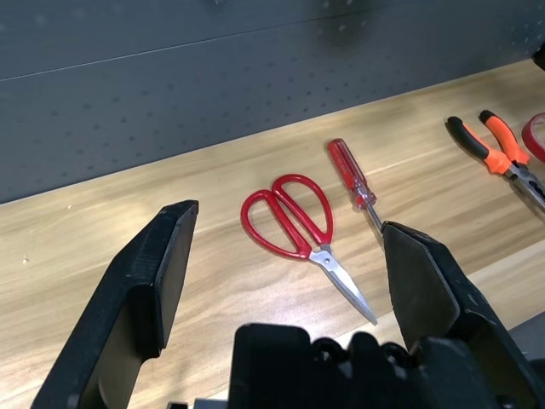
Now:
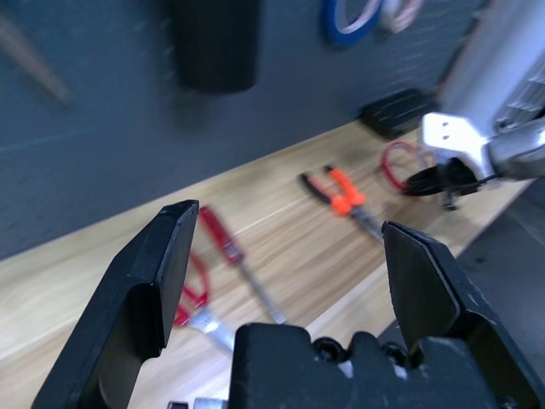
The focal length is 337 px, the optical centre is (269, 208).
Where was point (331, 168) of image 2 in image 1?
[489, 115]
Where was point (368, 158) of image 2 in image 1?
[539, 108]
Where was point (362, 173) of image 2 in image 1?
[529, 126]
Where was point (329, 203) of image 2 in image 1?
[481, 156]
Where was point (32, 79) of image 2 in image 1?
out of view
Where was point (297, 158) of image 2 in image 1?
[449, 98]
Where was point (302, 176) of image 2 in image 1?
[451, 121]
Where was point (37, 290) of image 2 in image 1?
[172, 198]
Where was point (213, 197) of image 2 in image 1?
[342, 131]
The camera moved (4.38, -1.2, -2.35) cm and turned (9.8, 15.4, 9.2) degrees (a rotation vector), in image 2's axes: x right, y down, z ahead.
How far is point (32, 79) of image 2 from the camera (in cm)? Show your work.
Same point in image 1: out of view, so can't triangulate
Estimated depth ~ 25.4 cm
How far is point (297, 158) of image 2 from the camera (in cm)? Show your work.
Same point in image 1: (449, 98)
Lens distortion: small
With the camera's turn undone = (449, 98) rotated by (-9.8, -15.4, -9.2) degrees = (328, 149)
Parallax in x = 328 - 297 = 31 px
Pixels from centre = 328 - 269 = 59 px
Depth = (focal length * move right - pixels from centre * move ahead) / parallax = (337 * 4.38 - 59 * (-2.35)) / 31 = (1476.06 - (-138.65)) / 31 = 1614.71 / 31 = 52.1 cm
